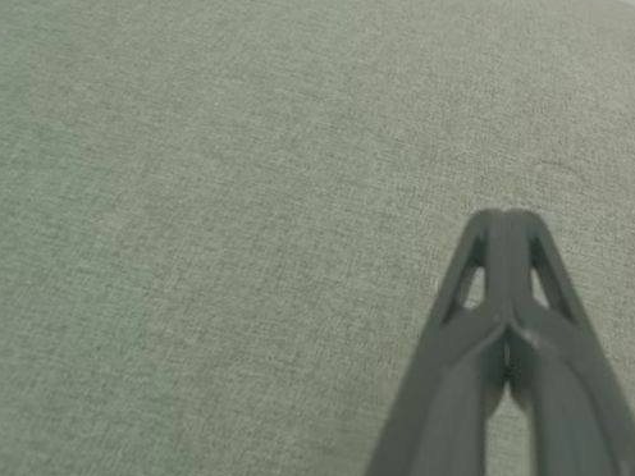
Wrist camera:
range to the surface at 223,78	25.3 cm
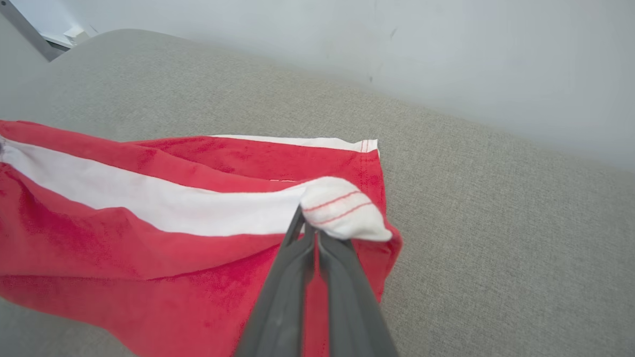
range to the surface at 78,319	20.2 cm
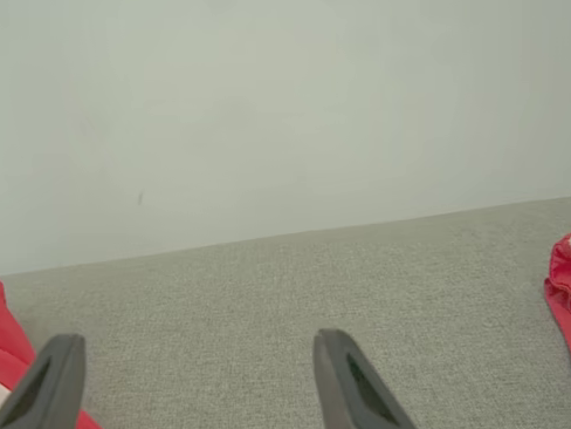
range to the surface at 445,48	61.5 cm
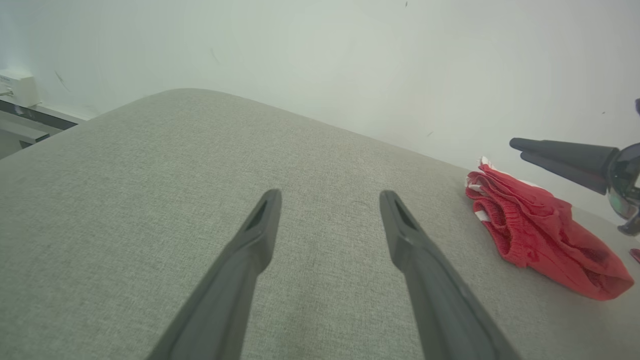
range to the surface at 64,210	19.1 cm
